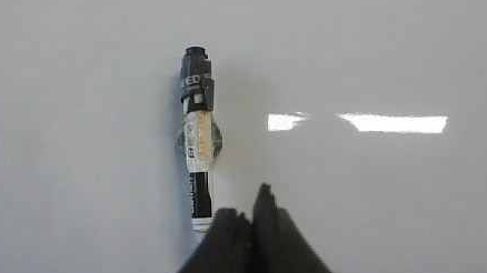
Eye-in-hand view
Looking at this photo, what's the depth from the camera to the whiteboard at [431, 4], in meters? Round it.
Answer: About 0.38 meters
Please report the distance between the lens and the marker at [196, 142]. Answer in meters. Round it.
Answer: About 0.34 meters
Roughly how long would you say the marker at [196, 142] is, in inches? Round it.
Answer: About 5 inches
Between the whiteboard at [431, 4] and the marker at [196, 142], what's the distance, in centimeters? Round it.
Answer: About 19 centimeters
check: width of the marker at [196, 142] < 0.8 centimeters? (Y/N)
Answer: N
